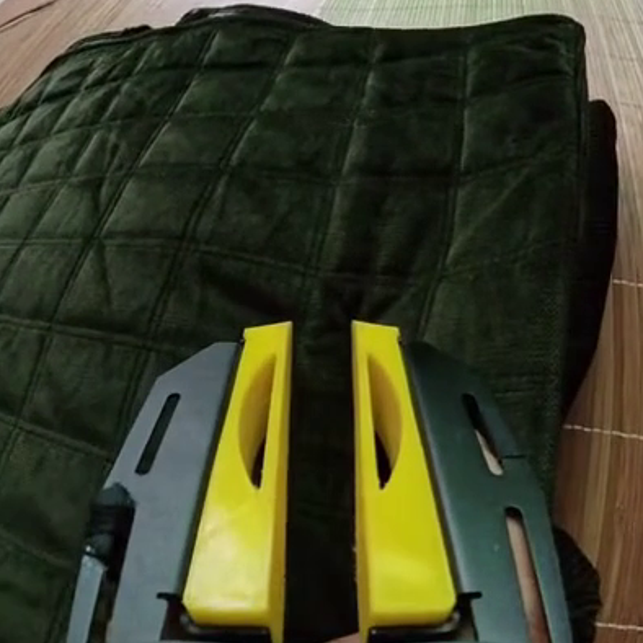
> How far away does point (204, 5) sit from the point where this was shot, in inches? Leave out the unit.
18.4
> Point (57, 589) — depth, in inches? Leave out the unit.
5.9
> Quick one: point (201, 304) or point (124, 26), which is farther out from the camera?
point (124, 26)
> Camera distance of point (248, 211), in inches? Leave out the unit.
8.8
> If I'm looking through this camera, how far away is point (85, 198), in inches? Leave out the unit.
10.6
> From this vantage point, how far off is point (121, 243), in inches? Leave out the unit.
9.2
